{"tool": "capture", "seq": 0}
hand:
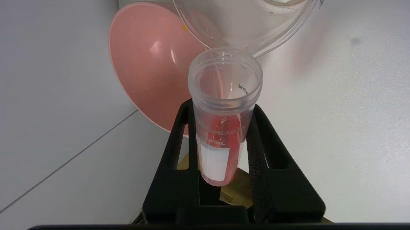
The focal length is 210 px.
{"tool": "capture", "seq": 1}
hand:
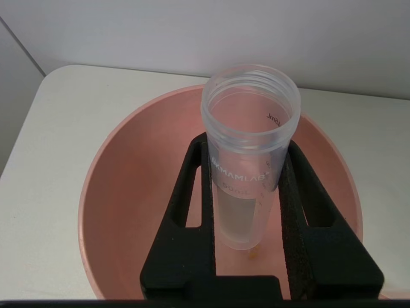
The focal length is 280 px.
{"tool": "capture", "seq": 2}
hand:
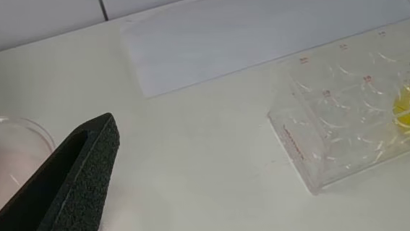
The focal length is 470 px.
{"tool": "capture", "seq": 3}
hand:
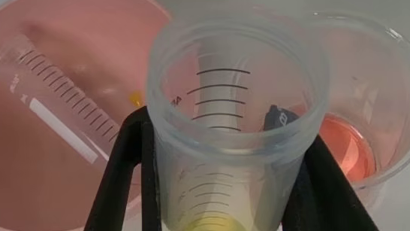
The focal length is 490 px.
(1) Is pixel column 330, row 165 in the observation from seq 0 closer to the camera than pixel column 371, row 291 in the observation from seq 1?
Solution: no
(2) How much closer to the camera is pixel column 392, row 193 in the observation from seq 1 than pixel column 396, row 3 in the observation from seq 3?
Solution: 4.1 in
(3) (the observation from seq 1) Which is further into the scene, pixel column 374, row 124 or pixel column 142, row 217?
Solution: pixel column 374, row 124
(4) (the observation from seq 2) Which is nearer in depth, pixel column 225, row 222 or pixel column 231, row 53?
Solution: pixel column 225, row 222
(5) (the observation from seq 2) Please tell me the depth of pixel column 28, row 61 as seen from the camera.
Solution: 18.8 in
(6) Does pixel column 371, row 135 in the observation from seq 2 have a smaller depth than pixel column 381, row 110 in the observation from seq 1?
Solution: no
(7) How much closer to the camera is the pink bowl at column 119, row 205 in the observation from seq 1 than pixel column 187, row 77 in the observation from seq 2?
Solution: 10.9 in
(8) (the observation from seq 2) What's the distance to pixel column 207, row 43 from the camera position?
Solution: 18.7 in
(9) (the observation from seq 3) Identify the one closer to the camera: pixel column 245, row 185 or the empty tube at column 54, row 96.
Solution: pixel column 245, row 185
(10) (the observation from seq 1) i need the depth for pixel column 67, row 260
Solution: 8.1 in
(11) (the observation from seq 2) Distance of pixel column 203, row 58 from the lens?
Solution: 18.3 in
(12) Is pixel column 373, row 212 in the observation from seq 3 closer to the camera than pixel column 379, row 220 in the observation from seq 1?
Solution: no
